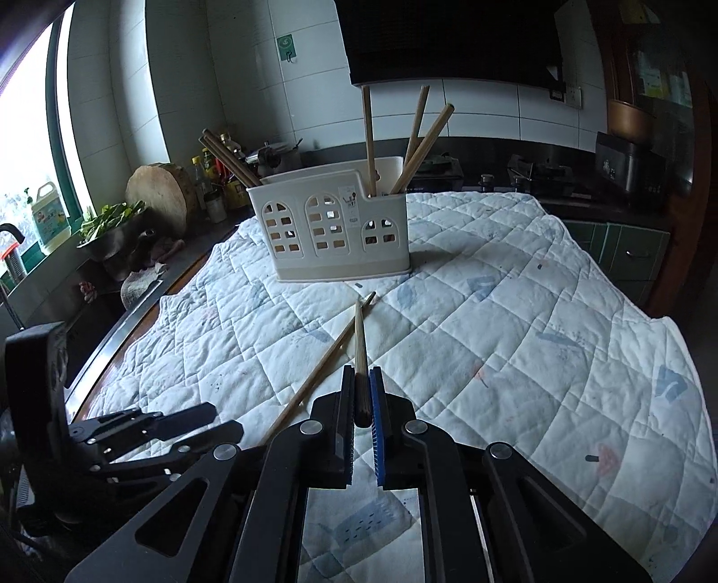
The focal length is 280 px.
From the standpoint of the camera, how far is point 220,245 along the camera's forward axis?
1.790 feet

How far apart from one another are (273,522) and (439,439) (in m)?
0.051

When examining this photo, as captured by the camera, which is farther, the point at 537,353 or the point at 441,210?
the point at 441,210

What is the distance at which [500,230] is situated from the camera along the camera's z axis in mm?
420

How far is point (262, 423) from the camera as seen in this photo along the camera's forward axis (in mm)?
211

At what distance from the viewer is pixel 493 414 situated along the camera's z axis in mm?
185

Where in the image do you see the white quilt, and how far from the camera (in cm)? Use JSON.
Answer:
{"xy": [539, 337], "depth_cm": 23.3}

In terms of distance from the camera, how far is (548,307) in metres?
0.262

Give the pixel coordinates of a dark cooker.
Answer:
[628,174]

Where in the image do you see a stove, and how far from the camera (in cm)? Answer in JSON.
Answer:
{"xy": [539, 179], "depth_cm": 70.3}

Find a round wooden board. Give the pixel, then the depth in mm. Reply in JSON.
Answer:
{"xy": [156, 198], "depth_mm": 662}

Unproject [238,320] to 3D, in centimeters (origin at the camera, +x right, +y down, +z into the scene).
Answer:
(-15.3, 2.0, 33.2)

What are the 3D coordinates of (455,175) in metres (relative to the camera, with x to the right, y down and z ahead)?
(0.310, -0.414, 0.772)

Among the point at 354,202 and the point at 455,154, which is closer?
the point at 354,202

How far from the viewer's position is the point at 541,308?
26.3 cm

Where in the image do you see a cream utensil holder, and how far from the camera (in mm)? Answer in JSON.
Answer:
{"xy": [333, 233], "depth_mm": 327}

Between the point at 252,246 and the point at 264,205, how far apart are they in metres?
0.236

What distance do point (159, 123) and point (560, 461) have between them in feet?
4.067

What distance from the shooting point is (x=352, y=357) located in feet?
0.841

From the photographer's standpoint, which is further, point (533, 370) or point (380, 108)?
point (380, 108)

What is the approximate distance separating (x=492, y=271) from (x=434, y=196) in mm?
339

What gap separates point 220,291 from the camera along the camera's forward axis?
402 millimetres
